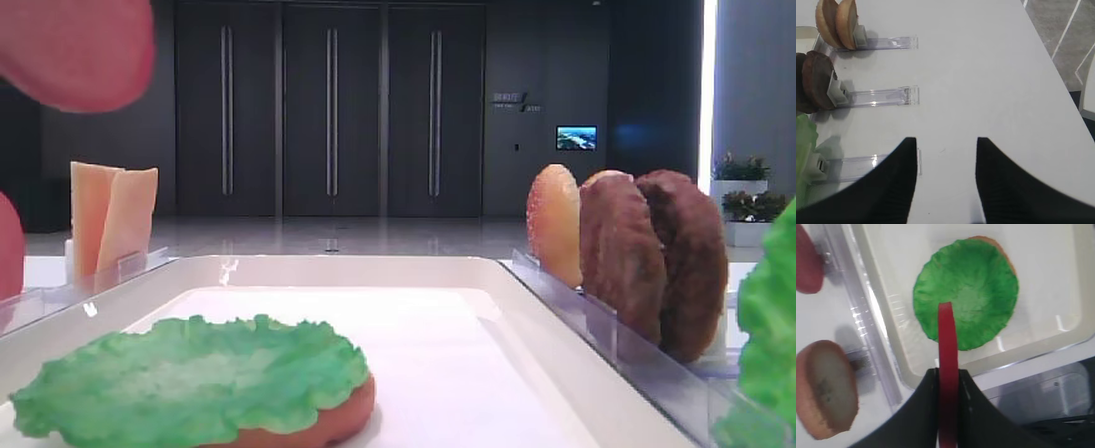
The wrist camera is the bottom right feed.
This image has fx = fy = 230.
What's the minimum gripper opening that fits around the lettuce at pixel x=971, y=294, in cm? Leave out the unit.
11.9
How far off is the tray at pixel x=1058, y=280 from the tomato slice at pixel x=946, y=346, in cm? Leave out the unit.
23.4
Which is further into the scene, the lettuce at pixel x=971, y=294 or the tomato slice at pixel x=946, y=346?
lettuce
